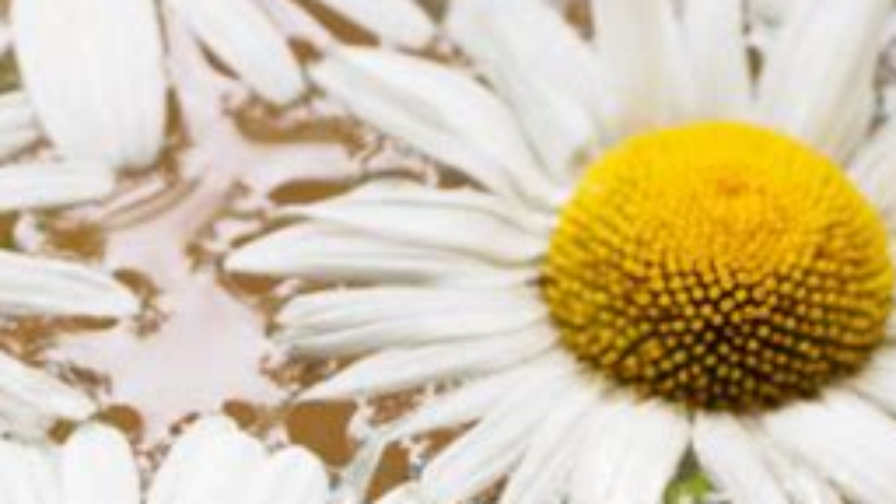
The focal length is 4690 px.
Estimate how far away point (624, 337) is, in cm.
28.7
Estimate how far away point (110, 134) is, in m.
0.306
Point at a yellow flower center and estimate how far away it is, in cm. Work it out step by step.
Location: (719, 267)
Opposite edges: (551, 253), (890, 285)
Size in the image = sqrt((890 - 551)**2 + (285 - 253)**2) = 341 px
True size ~ 2.1 cm
Distance from the camera = focal length * true size / size in the image = 4690 * 2.1 / 341 = 28.9 cm
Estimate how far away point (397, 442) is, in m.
0.292
